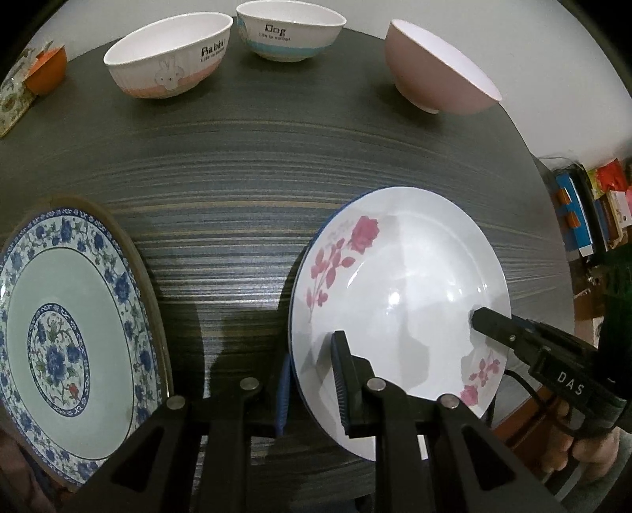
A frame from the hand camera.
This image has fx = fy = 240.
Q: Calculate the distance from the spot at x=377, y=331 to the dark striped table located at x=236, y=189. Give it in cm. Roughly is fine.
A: 12 cm
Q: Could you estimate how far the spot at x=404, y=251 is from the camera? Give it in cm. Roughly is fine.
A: 15 cm
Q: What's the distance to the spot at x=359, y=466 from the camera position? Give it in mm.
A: 120 mm
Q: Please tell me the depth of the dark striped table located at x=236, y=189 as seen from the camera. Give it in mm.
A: 141 mm
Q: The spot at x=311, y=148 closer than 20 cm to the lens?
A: yes
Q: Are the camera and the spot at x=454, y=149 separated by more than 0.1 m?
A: yes
